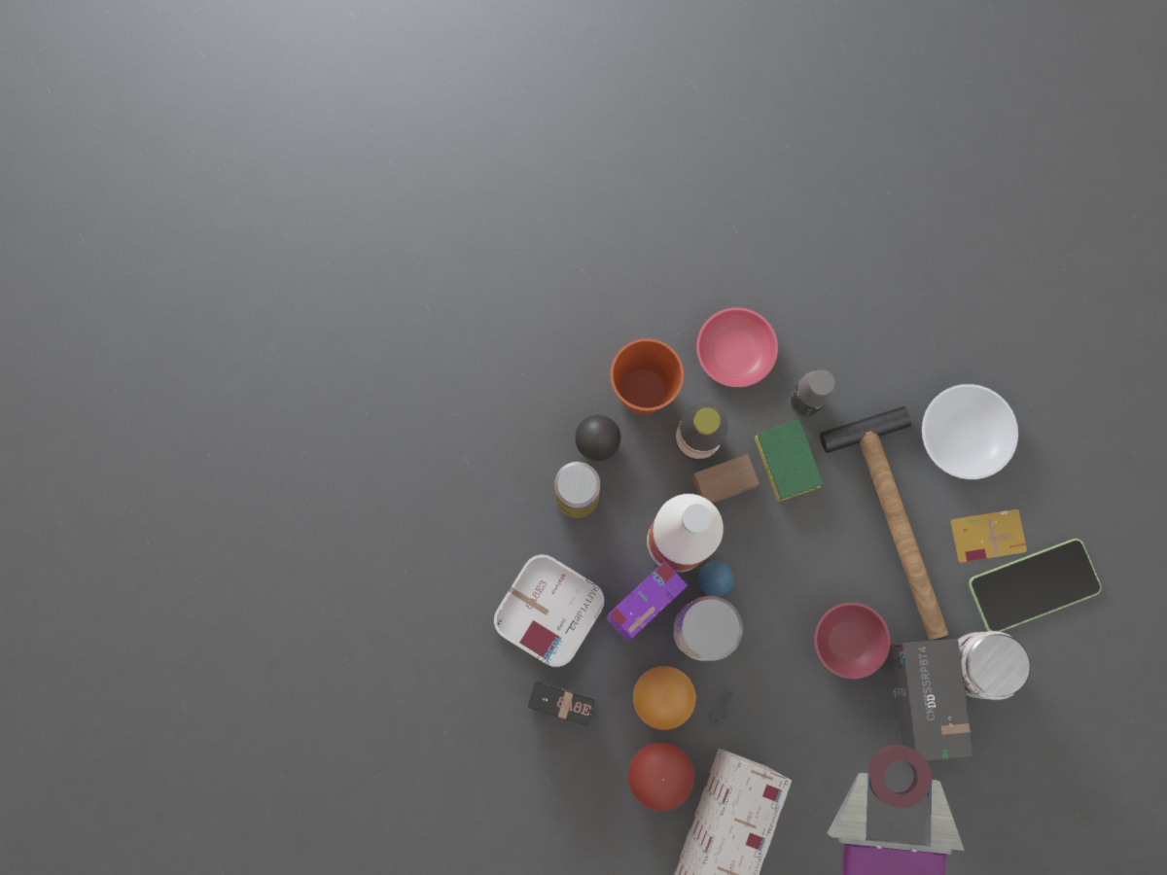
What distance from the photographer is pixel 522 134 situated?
1.892m

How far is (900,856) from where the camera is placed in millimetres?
1399

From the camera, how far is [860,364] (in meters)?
1.848

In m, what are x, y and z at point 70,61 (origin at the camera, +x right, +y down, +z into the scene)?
(-0.665, -0.487, 1.905)

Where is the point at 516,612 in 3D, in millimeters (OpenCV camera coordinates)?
(-81, 213, 1797)

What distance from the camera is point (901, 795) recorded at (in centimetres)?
141.1

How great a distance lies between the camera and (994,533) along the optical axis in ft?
5.958

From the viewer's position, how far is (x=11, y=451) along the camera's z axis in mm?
1828

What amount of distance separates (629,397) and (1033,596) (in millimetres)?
551

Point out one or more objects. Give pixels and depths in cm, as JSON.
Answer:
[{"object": "bottle", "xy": [685, 532], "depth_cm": 155.3}, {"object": "box", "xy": [646, 601], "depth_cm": 162.2}]

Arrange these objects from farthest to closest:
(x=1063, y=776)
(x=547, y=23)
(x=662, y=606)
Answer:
1. (x=547, y=23)
2. (x=1063, y=776)
3. (x=662, y=606)

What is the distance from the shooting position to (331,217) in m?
1.875

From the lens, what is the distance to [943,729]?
1703mm

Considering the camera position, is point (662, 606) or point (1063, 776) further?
point (1063, 776)

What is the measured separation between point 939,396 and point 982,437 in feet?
0.260

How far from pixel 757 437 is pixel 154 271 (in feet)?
2.587

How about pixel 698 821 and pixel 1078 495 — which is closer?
pixel 698 821

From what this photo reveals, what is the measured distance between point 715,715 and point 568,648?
0.195 metres
